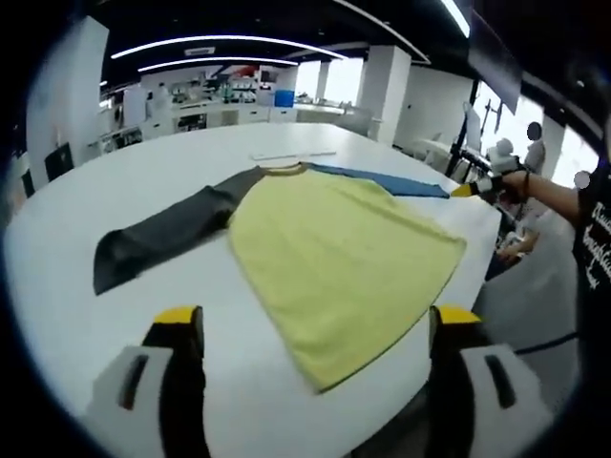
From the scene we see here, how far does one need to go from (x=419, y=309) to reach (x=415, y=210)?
27.1cm

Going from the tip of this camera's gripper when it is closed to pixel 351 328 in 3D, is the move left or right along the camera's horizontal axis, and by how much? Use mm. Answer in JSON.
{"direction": "right", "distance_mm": 41}

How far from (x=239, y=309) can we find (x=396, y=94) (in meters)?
5.031

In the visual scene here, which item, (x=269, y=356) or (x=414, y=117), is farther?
(x=414, y=117)

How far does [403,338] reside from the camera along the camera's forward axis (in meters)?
0.176

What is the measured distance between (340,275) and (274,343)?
0.379ft

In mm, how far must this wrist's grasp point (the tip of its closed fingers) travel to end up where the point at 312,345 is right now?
75

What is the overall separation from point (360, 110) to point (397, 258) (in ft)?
10.410

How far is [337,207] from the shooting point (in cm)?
36.4

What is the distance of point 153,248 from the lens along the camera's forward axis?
20.4 cm

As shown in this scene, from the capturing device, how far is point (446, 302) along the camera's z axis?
216mm

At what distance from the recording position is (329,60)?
491.5cm

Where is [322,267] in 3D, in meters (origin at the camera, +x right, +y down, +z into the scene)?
(0.010, 0.053, 0.246)

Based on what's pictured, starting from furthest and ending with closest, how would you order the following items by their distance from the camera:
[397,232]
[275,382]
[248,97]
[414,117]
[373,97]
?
[248,97], [414,117], [373,97], [397,232], [275,382]

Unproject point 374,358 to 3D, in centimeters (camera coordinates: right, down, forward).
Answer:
(5.9, 13.0, 15.8)

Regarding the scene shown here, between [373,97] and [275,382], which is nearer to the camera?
[275,382]

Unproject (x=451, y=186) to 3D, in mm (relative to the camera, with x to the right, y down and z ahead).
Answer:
(523, -145, 633)

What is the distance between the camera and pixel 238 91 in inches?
183.94

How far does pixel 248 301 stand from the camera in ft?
0.638

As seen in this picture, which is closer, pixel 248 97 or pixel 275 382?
pixel 275 382

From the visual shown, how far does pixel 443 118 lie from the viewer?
3674 millimetres

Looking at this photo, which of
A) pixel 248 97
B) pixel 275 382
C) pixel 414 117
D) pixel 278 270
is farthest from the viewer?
pixel 248 97

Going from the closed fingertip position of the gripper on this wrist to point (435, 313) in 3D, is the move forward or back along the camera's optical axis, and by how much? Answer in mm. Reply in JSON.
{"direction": "back", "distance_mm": 38}

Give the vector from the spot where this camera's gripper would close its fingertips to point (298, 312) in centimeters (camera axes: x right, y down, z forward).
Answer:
(-1.4, 3.9, 6.8)

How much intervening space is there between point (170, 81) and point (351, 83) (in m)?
5.565

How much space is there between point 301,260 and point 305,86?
7.292 m

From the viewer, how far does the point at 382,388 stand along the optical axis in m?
0.130
